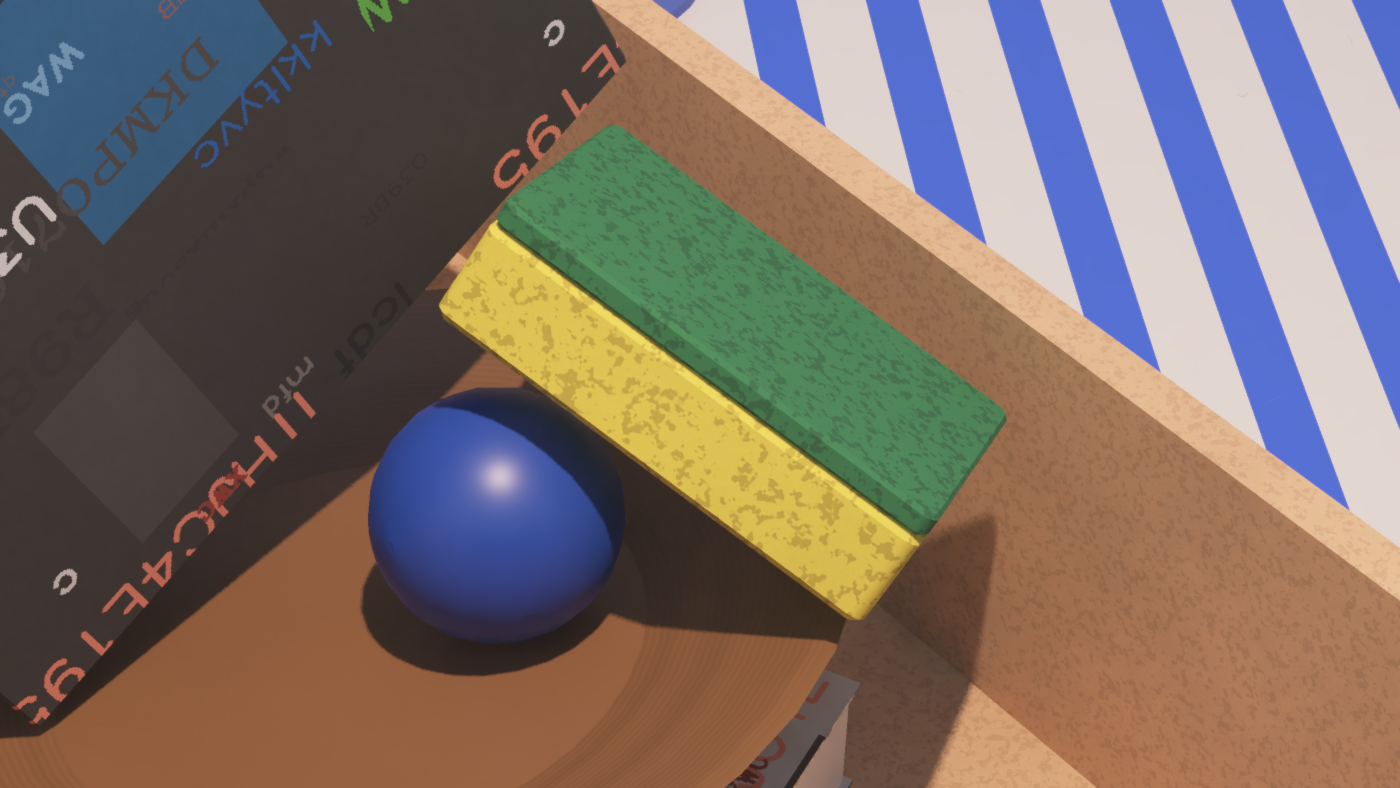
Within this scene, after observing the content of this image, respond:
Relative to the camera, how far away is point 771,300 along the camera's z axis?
0.753 meters

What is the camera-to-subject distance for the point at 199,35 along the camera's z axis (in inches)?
27.63

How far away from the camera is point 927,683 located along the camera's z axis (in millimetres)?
851

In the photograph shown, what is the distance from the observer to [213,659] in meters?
0.787

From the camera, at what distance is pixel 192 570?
2.673 feet

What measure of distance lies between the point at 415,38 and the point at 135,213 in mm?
76

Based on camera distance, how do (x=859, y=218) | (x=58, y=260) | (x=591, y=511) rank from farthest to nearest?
(x=859, y=218) → (x=591, y=511) → (x=58, y=260)

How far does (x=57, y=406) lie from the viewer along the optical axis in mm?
723

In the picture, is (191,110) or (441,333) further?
(441,333)

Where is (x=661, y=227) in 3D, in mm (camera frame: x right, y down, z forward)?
(-8, -36, 752)

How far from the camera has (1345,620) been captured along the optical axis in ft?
2.384

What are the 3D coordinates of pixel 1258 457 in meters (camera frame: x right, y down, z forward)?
(0.118, 0.013, 0.741)

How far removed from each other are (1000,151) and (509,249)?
0.323 metres

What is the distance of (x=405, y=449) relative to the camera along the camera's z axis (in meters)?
0.753

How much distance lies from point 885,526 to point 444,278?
274 mm

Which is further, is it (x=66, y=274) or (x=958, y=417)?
(x=958, y=417)

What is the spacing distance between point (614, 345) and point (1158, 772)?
6.96 inches
